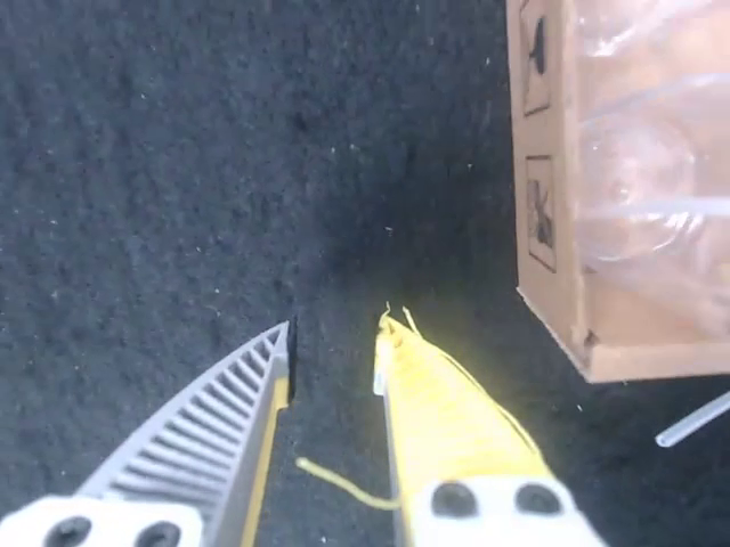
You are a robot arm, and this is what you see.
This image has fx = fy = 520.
Between the surface at column 33, row 185 and the surface at column 423, row 398, the one that comes first in depth is the surface at column 423, row 398.
Between the box at column 548, row 171 and the surface at column 40, row 117, the one that comes first in depth is the box at column 548, row 171.
Between the surface at column 314, row 528 and the surface at column 546, row 31, the one that comes first in depth is the surface at column 546, row 31.
The camera sees the surface at column 390, row 245 at a depth of fifteen centimetres.
In camera coordinates, the surface at column 557, row 349 has a depth of fifteen centimetres.
The real-world distance between the box at column 548, row 171 and the surface at column 33, row 185 is approximately fourteen centimetres.
The vector from the surface at column 546, row 31 to the surface at column 314, row 528 has a length of fifteen centimetres.
